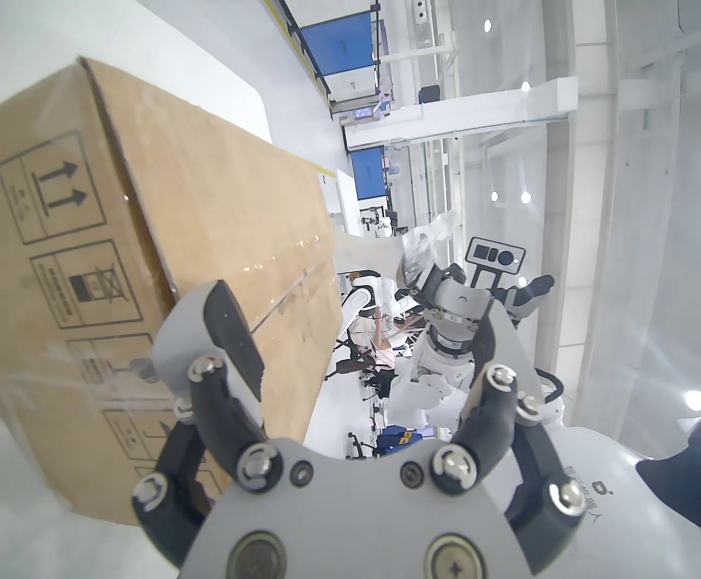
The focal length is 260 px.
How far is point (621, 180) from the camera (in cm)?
344.4
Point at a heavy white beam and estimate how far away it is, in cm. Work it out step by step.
Position in the image: (490, 111)
Opposite edges: (346, 138), (578, 94)
Apparent size = sqrt((578 - 346)^2 + (138 - 94)^2) = 236 px
Physical size: about 385.4 cm
Distance = focal length * physical size / apparent size = 260 * 385.4 / 236 = 424.6 cm
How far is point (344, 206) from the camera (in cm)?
160.9
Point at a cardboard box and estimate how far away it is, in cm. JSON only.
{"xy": [137, 198], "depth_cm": 9.1}
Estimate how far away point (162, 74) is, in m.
0.303
